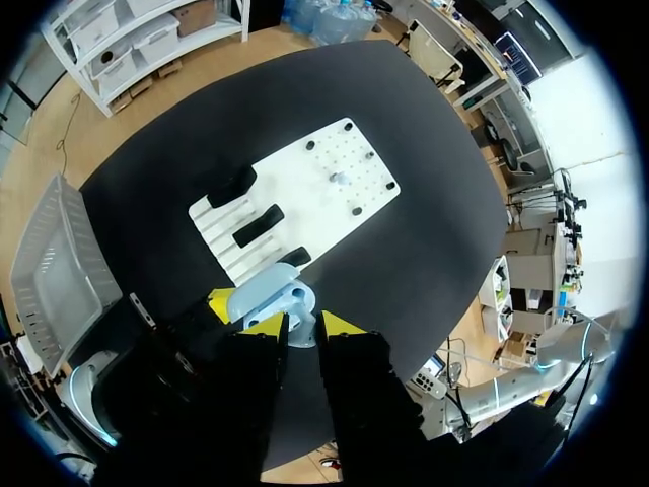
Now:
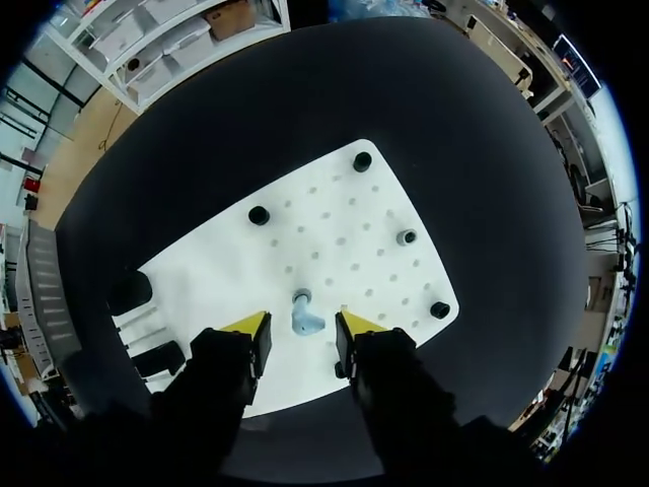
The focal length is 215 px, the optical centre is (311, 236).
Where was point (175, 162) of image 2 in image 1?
[248, 121]
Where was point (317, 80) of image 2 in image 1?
[320, 87]
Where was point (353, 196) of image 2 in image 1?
[346, 140]
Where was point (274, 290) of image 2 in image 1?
[320, 177]
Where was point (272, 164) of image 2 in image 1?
[308, 126]
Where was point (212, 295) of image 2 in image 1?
[289, 183]
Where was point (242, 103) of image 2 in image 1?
[284, 95]
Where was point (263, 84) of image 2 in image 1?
[292, 86]
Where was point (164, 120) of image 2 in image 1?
[227, 96]
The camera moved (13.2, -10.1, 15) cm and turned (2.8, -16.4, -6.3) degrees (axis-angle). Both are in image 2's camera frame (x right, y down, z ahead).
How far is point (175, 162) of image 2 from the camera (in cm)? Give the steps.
Same point in image 1: (248, 121)
Lens distortion: too large to triangulate
Depth ≈ 15.9 cm
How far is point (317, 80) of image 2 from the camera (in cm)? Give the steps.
Same point in image 1: (320, 87)
Lens distortion: too large to triangulate
Depth ≈ 16.3 cm
